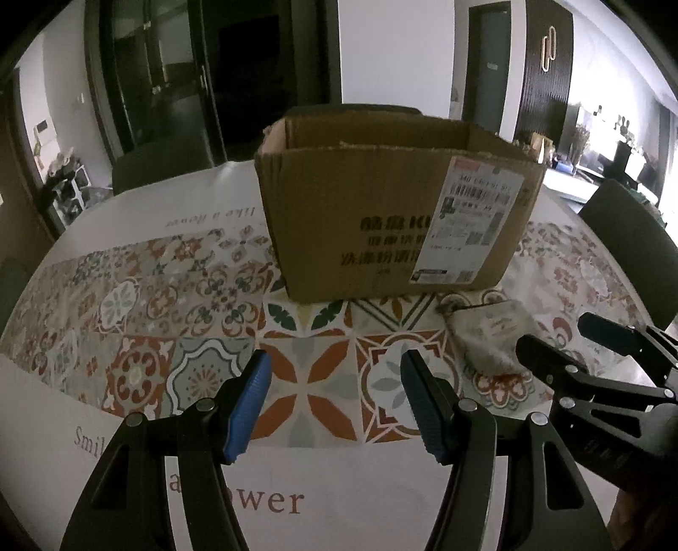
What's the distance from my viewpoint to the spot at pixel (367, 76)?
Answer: I'd estimate 981 mm.
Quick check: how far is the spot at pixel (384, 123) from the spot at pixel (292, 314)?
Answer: Roughly 233 mm in a straight line.
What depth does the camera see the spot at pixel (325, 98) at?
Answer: About 1158 mm from the camera.
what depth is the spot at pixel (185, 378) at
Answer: 206 mm from the camera.
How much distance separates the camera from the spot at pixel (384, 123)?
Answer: 250 mm or so.
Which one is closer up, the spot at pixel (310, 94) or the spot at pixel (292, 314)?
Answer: That's the spot at pixel (292, 314).
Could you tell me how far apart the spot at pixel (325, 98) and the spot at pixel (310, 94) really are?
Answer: ~99 mm
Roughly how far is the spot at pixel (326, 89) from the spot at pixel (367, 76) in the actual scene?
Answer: About 230 mm apart.
